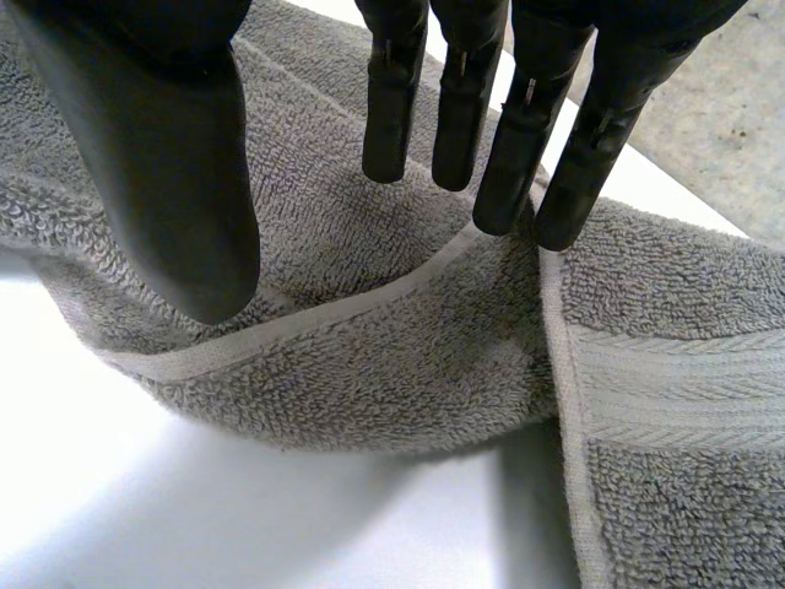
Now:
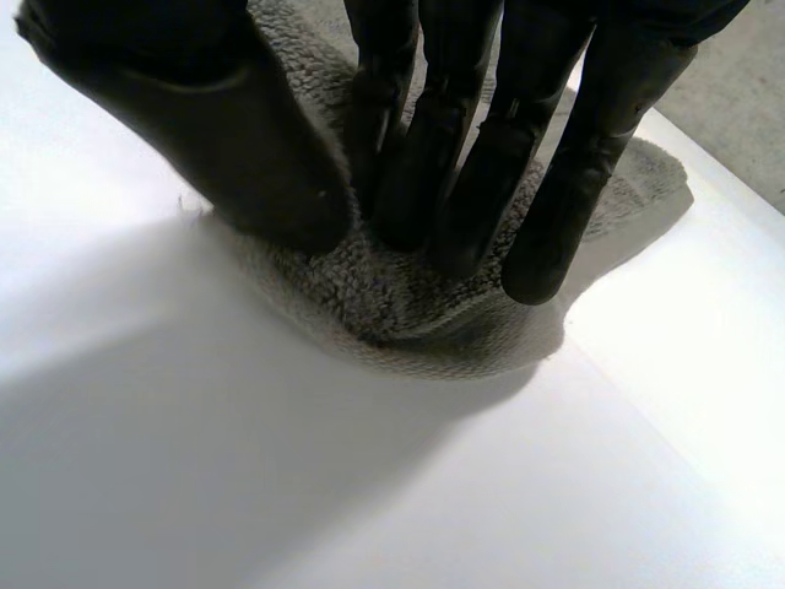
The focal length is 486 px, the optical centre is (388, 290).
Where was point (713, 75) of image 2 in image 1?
[760, 166]
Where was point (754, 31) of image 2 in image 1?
out of view
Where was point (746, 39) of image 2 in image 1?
out of view
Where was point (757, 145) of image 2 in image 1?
out of view
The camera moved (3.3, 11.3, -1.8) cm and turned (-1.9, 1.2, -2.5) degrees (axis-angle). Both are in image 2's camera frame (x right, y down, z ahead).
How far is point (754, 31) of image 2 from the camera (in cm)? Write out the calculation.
In image 1: out of view, so can't triangulate
Depth ≈ 52.6 cm
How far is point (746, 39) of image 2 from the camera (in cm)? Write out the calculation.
In image 1: out of view, so can't triangulate
Depth ≈ 53.3 cm
